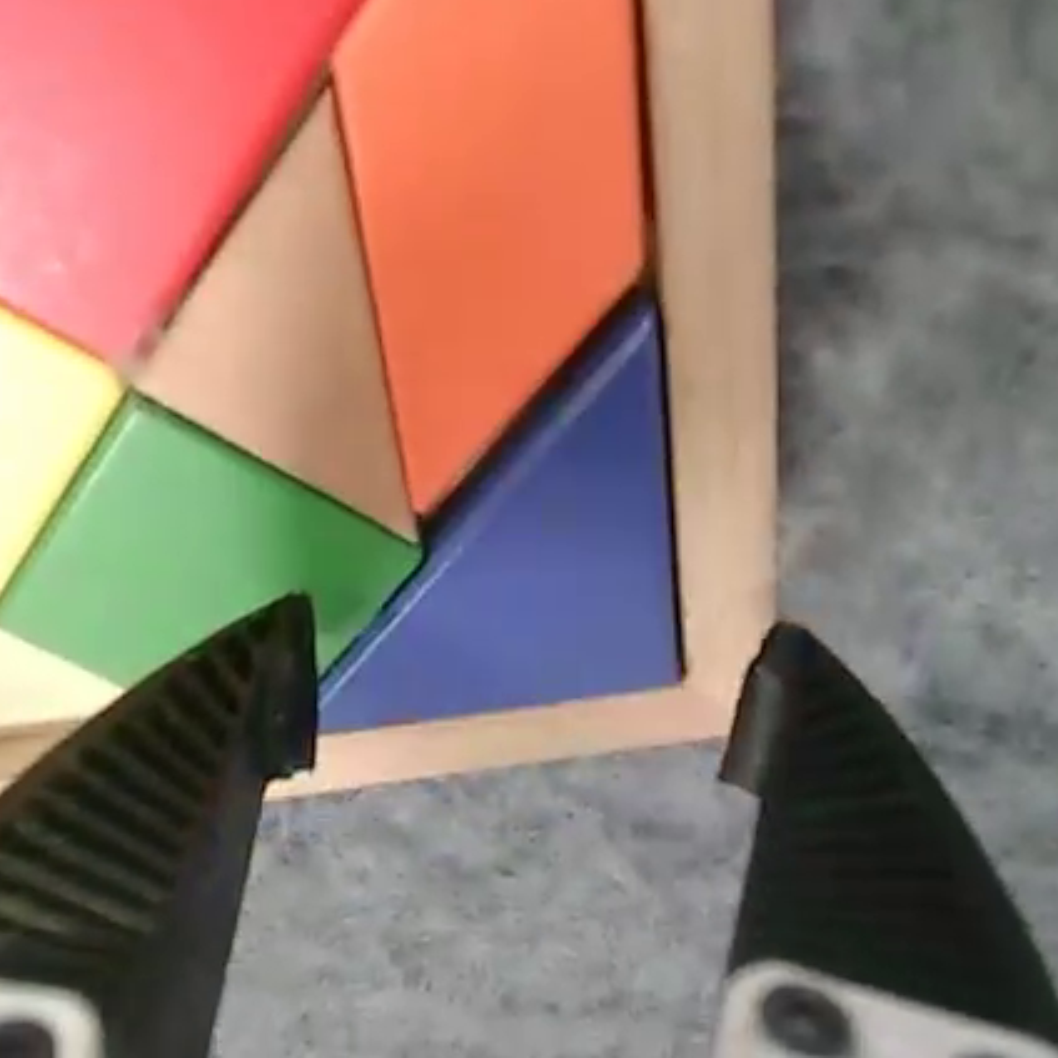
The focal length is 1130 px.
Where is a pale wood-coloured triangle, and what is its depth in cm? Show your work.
Location: (285, 360)
Edges: (155, 349), (371, 310)
Size in the image = √((371 - 155)² + (349 - 310)²) = 219 px
Real size ≈ 2.1 cm
Distance = focal length · real size / size in the image = 1130 · 2.1 / 219 = 10.8 cm
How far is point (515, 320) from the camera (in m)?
0.106
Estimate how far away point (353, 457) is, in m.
0.114
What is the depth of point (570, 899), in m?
0.165
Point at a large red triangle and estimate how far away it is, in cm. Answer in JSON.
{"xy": [11, 63], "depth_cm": 9.5}
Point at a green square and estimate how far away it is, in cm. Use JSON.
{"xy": [195, 547], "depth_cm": 12.0}
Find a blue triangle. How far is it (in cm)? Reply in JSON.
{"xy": [545, 562], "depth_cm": 12.1}
